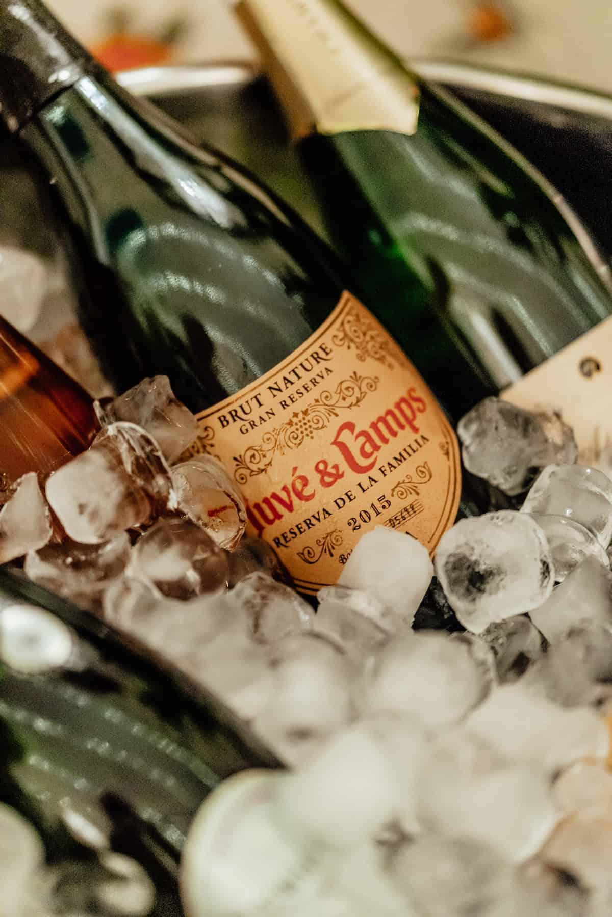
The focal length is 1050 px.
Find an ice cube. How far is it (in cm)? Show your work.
Position in the image: (485, 796)
Edge pixels: (425, 763), (547, 833)
Apparent size = √((547 - 425)² + (833 - 763)²) = 141 px
Real size ≈ 3.0 cm
Depth = focal length × real size / apparent size = 1050 × 3.0 / 141 = 22.3 cm
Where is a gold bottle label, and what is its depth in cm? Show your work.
Position in the image: (337, 447)
Edge pixels: (310, 592), (362, 306)
Apparent size = √((362 - 310)² + (592 - 306)²) = 291 px
Real size ≈ 9.6 cm
Depth = focal length × real size / apparent size = 1050 × 9.6 / 291 = 34.6 cm
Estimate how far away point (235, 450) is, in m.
0.343
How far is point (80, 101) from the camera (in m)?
0.379
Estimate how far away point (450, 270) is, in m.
0.426
